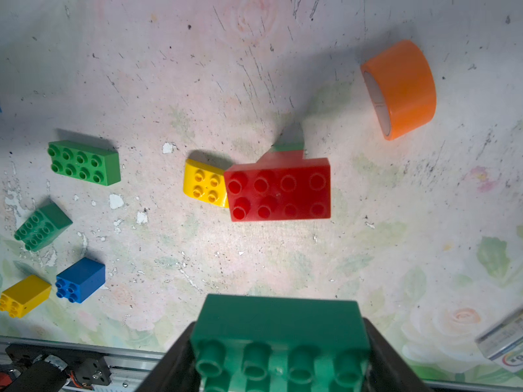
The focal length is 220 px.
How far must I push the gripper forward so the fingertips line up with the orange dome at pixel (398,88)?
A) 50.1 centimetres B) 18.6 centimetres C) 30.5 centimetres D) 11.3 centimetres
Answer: D) 11.3 centimetres
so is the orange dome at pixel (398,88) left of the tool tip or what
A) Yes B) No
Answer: B) No
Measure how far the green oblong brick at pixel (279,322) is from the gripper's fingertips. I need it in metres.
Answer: 0.016 metres
